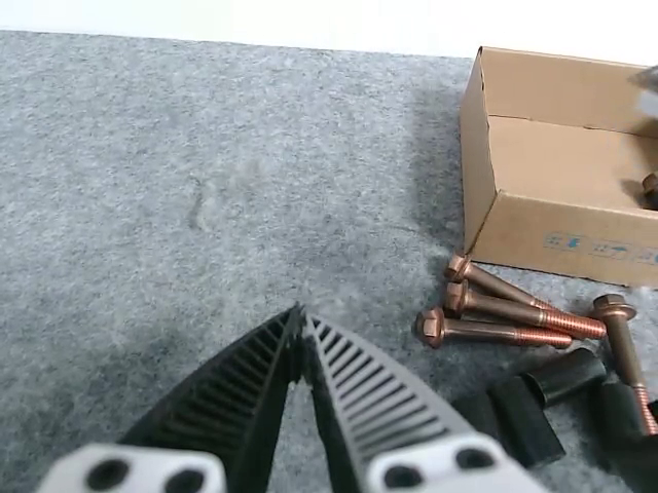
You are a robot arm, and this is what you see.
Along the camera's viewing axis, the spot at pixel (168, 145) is 12.4 inches out.
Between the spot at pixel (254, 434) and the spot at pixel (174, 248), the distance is 7.5 inches.
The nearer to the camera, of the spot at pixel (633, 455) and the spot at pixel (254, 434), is the spot at pixel (254, 434).
